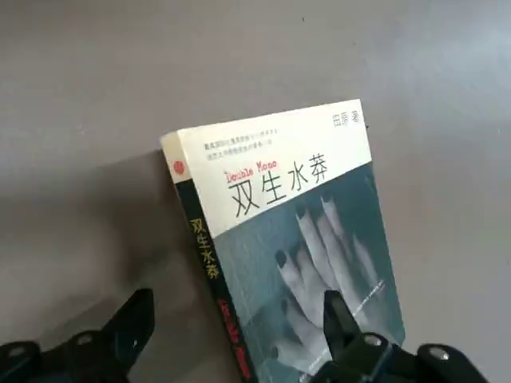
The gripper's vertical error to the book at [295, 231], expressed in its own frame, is 2.6cm up.
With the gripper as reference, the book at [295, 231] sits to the right.
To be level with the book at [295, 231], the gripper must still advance 2.9cm.
